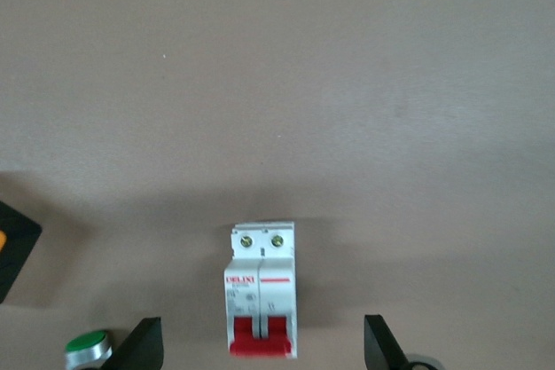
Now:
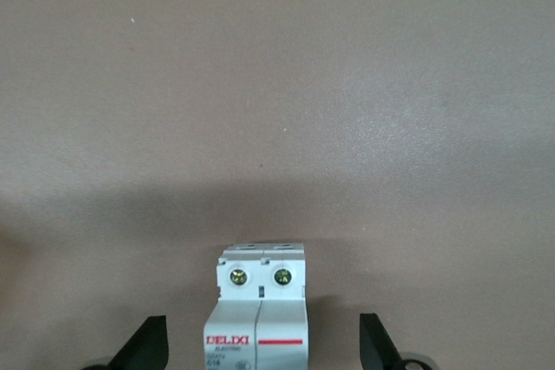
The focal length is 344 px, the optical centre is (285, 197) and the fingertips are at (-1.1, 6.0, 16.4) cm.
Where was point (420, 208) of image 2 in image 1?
[382, 194]
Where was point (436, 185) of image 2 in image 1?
[394, 176]
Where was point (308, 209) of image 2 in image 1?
[297, 196]
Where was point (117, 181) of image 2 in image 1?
[154, 176]
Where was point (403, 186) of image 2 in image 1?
[369, 177]
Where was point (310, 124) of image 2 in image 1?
[298, 132]
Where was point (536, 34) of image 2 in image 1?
[466, 62]
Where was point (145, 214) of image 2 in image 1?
[175, 201]
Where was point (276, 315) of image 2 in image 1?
[272, 265]
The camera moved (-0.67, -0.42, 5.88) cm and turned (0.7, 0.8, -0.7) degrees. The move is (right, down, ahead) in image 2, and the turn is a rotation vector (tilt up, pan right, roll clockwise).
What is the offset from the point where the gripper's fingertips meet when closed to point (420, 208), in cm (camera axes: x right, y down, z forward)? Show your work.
Same point in image 1: (382, 194)
Lens distortion: small
With the camera's turn undone = (382, 194) rotated by (-0.7, -0.8, 0.7) degrees = (377, 199)
Shift in x = 377 − 420 = -43 px
Pixels from centre = 377 − 285 = 92 px
Depth = (focal length × move right − pixels from centre × move ahead) / shift = (344 × (-0.67) − 92 × 5.88) / (-43) = (-230.48 − 540.96) / (-43) = -771.44 / (-43) = 17.9 cm
Right of the camera = (x − centre x) × depth / focal length = (420 − 285) × 17.9 / 344 = 7.0 cm
Down from the camera = (y − centre y) × depth / focal length = (208 − 197) × 17.9 / 344 = 0.6 cm
From the fingertips = (right, down, depth) − fingertips = (7.0, 0.6, 17.9) − (-1.1, 6.0, 16.4) = (8.1, -5.4, 1.5) cm
Between the fingers? no
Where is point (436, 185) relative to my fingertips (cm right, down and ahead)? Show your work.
Same point in image 1: (394, 176)
Lens distortion: small
With the camera's turn undone = (394, 176) rotated by (-0.7, -0.8, 0.7) degrees = (389, 182)
Shift in x = 389 − 436 = -47 px
Pixels from centre = 389 − 285 = 104 px
Depth = (focal length × move right − pixels from centre × move ahead) / shift = (344 × (-0.67) − 104 × 5.88) / (-47) = (-230.48 − 611.52) / (-47) = -842 / (-47) = 17.9 cm
Right of the camera = (x − centre x) × depth / focal length = (436 − 285) × 17.9 / 344 = 7.9 cm
Down from the camera = (y − centre y) × depth / focal length = (185 − 197) × 17.9 / 344 = -0.6 cm
From the fingertips = (right, down, depth) − fingertips = (7.9, -0.6, 17.9) − (-1.1, 6.0, 16.4) = (9.0, -6.6, 1.5) cm
Between the fingers? no
